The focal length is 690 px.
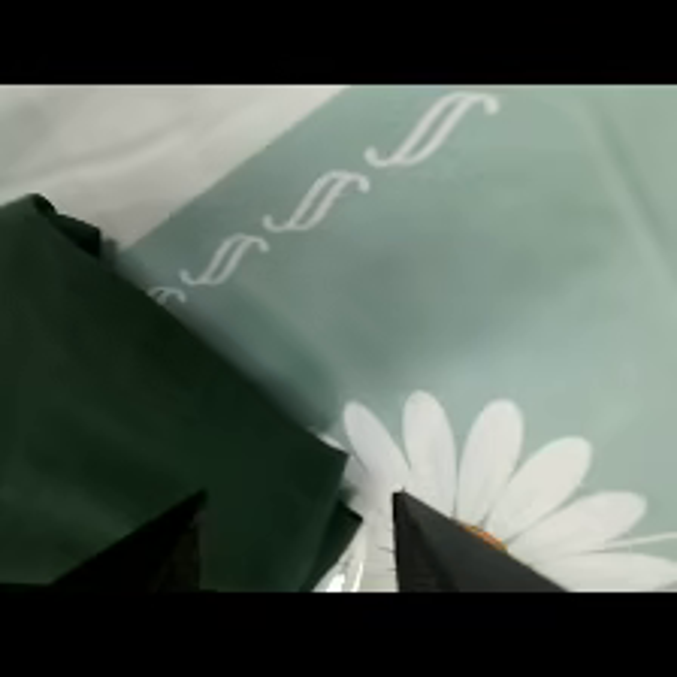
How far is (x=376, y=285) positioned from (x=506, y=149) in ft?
0.15

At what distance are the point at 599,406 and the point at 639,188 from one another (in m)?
0.05

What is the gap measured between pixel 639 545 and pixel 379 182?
117 mm

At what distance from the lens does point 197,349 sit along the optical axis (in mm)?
218

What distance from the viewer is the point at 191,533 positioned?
170mm

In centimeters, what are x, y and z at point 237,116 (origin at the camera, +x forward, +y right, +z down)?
(18.3, -1.5, -6.9)

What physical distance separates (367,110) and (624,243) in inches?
2.62

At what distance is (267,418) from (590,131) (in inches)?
4.62

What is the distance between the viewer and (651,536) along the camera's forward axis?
18.1 centimetres

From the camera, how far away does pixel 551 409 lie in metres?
0.18

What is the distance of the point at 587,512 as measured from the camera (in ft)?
0.61

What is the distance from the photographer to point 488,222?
16.5cm

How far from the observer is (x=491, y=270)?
169mm

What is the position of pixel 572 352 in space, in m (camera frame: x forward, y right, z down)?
(0.170, 0.068, -0.006)

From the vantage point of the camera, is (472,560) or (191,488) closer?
(472,560)

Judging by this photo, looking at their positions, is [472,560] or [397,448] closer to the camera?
[472,560]

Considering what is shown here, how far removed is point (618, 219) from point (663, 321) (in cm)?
2.6

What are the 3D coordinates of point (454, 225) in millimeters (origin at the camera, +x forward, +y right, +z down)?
(169, 39, -37)

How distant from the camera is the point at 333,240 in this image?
185 mm

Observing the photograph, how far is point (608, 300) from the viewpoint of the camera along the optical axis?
16.1 cm
